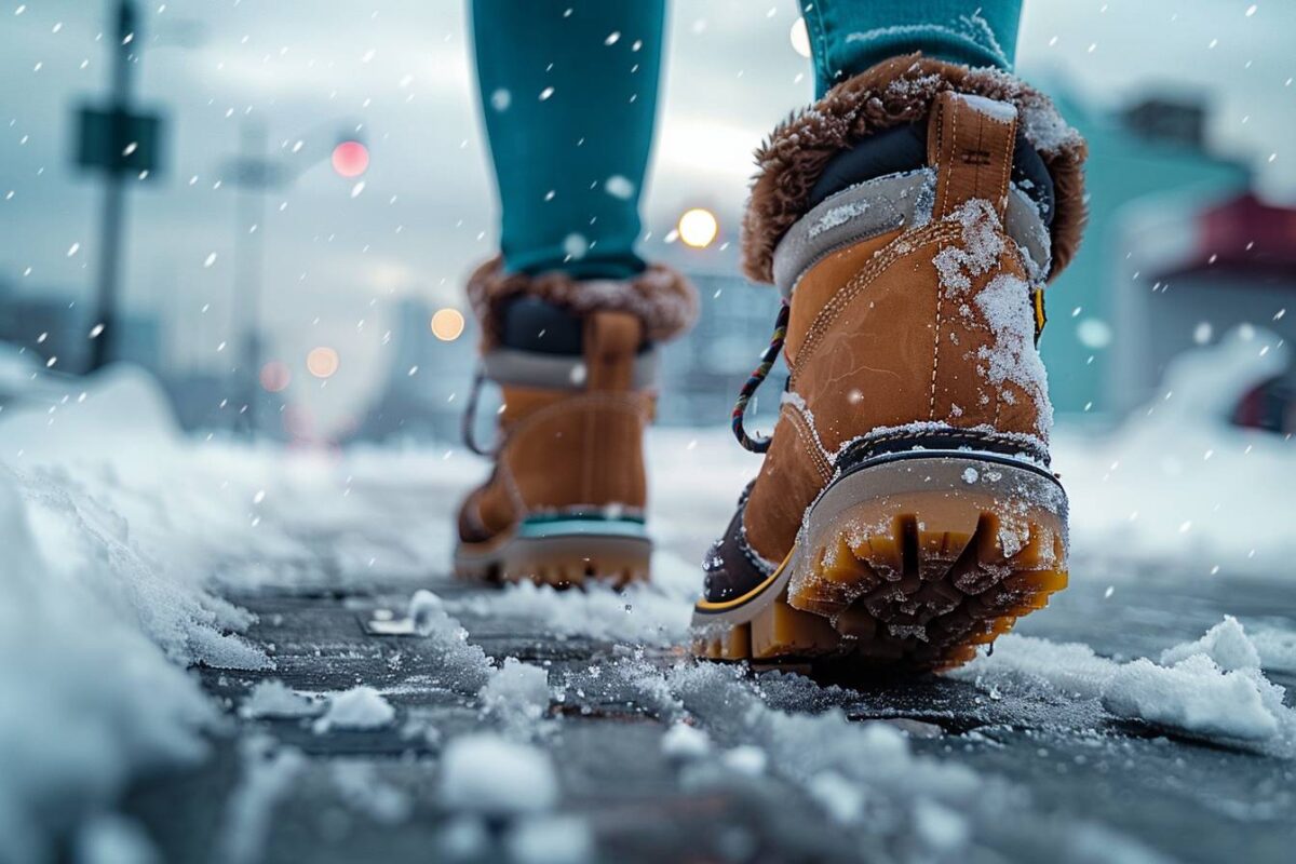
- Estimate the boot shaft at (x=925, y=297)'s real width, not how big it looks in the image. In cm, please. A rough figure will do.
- 9 cm.
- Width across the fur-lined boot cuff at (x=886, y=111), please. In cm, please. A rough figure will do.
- 12 cm.
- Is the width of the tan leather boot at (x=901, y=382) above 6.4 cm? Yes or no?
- Yes.
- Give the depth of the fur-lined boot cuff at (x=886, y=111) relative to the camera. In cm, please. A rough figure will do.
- 54 cm.
